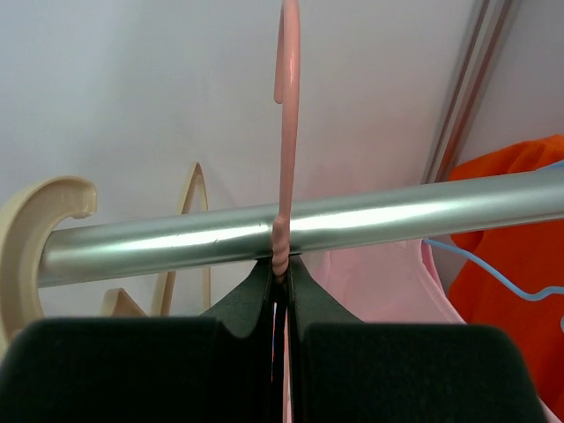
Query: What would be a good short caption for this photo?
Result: Gripper at a clothes rail
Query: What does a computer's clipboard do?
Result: It temporarily holds something you have copied or cut so you can paste it elsewhere.
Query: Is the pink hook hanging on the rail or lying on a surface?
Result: The pink hook is hanging on the rail.
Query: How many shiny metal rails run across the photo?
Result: One
Query: Measure the spot at pixel (x=500, y=137) to the metal rail near (x=370, y=221), straight line. Tell me briefly.
Result: Close to 0.406 m.
